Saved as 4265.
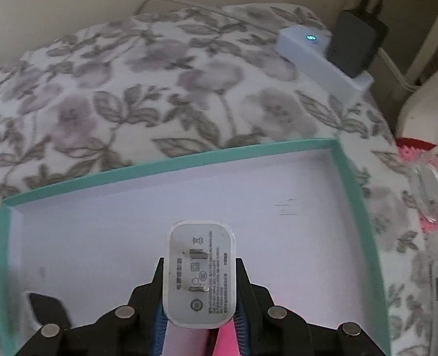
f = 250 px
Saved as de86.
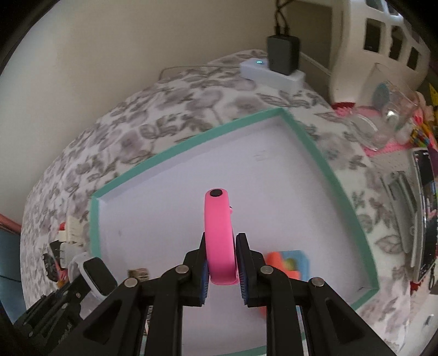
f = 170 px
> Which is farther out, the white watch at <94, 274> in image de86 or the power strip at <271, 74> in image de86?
power strip
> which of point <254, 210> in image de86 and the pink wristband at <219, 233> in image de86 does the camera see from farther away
point <254, 210> in image de86
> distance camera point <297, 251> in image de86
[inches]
5
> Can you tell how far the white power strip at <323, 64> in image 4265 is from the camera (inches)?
9
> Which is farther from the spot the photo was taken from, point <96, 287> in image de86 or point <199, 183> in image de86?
point <199, 183> in image de86
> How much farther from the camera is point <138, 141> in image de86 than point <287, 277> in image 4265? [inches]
4
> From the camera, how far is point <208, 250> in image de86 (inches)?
3
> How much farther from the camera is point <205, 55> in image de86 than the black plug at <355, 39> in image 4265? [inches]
6
